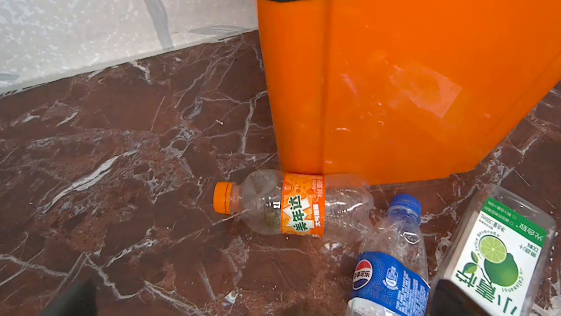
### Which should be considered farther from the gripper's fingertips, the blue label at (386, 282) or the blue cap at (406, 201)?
the blue cap

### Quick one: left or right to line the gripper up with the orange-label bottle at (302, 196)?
right

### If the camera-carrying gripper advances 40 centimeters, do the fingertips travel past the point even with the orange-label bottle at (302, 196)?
yes

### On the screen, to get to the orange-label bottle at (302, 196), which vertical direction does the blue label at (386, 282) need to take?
up

